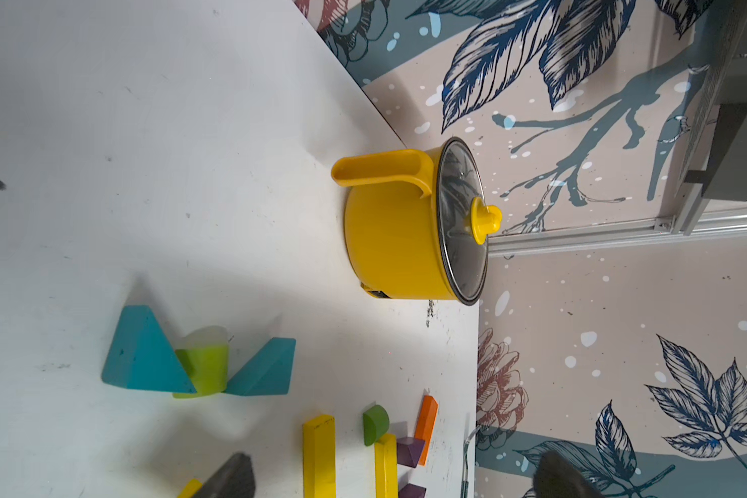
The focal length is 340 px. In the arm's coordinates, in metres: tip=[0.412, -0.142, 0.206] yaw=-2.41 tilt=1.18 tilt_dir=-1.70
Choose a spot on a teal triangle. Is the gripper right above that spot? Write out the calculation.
Teal triangle: at (141, 365)
Spot straight below the gripper: (87, 406)
Gap right in the picture ≈ 0.009 m
Gap up in the picture ≈ 0.021 m
Picture right, in the arm's axes = (cos(yaw), sin(yaw)) = (cos(-2.41), sin(-2.41)) = (-0.744, -0.668)
Picture up, in the arm's axes = (-sin(yaw), cos(yaw)) = (0.668, -0.744)
Move = gap right × picture right + gap up × picture up = 0.009 × (-0.744, -0.668) + 0.021 × (0.668, -0.744) = (0.007, -0.022) m
Target = tip + move = (0.412, -0.142) + (0.007, -0.022) = (0.419, -0.164) m
Distance to move = √(0.007² + (-0.022)²) = 0.023 m
Lined up (within 0.02 m)? 0.023 ≥ 0.02, so no
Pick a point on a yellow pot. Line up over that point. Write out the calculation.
Yellow pot: at (420, 222)
Spot straight below the gripper: (87, 406)
Gap right in the picture ≈ 0.195 m
Gap up in the picture ≈ 0.135 m
Picture right, in the arm's axes = (cos(yaw), sin(yaw)) = (cos(-2.41), sin(-2.41)) = (-0.744, -0.668)
Picture up, in the arm's axes = (-sin(yaw), cos(yaw)) = (0.668, -0.744)
Move = gap right × picture right + gap up × picture up = 0.195 × (-0.744, -0.668) + 0.135 × (0.668, -0.744) = (-0.055, -0.231) m
Target = tip + move = (0.412, -0.142) + (-0.055, -0.231) = (0.357, -0.373) m
Distance to move = √((-0.055)² + (-0.231)²) = 0.237 m
Lined up to begin with (within 0.02 m)? 0.237 ≥ 0.02, so no
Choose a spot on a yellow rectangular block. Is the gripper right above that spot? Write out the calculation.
Yellow rectangular block: at (387, 467)
Spot straight below the gripper: (87, 406)
Gap right in the picture ≈ 0.296 m
Gap up in the picture ≈ -0.112 m
Picture right, in the arm's axes = (cos(yaw), sin(yaw)) = (cos(-2.41), sin(-2.41)) = (-0.744, -0.668)
Picture up, in the arm's axes = (-sin(yaw), cos(yaw)) = (0.668, -0.744)
Move = gap right × picture right + gap up × picture up = 0.296 × (-0.744, -0.668) + (-0.112) × (0.668, -0.744) = (-0.295, -0.114) m
Target = tip + move = (0.412, -0.142) + (-0.295, -0.114) = (0.117, -0.256) m
Distance to move = √((-0.295)² + (-0.114)²) = 0.316 m
Lined up (within 0.02 m)? 0.316 ≥ 0.02, so no
